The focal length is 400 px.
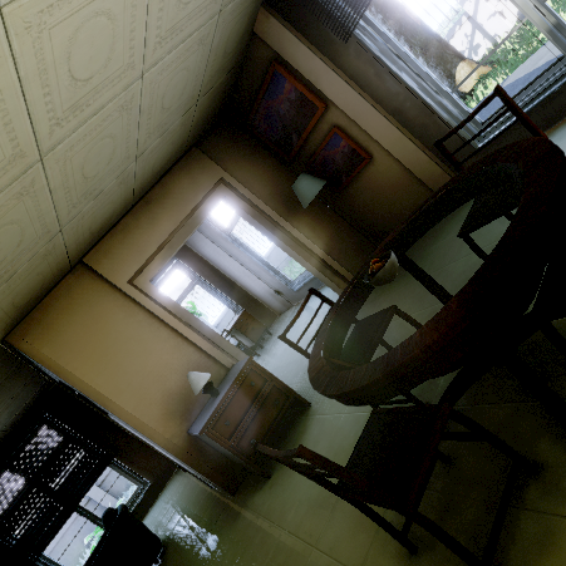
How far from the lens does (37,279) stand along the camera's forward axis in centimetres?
359

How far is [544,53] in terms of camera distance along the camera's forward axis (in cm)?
703

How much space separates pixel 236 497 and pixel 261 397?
1.14 meters

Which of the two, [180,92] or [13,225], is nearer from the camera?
[13,225]

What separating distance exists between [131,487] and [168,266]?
26.9ft

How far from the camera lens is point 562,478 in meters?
1.47

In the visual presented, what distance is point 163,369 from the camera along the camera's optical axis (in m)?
4.18

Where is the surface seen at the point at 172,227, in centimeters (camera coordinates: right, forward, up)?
(-131, 473, 62)

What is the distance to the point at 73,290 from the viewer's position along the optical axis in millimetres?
4108

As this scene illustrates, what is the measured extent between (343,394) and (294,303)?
22.7ft

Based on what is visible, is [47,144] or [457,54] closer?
[47,144]

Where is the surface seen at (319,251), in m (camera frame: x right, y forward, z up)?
(0.46, 5.42, 0.39)

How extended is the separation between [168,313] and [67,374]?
1.20 m

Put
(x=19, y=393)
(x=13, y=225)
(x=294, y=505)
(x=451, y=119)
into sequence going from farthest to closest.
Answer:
(x=19, y=393) → (x=451, y=119) → (x=294, y=505) → (x=13, y=225)

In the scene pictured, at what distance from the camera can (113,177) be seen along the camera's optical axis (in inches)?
146

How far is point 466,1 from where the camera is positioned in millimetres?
9744

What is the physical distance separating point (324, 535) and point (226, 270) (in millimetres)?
7048

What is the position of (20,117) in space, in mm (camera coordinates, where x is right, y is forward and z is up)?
(-1394, 2165, 863)

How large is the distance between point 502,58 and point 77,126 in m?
9.05

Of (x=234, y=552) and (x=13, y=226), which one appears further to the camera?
(x=234, y=552)

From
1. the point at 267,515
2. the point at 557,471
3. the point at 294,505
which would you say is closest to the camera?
the point at 557,471

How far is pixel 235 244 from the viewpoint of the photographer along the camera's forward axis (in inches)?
312

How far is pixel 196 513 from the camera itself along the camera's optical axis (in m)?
4.63
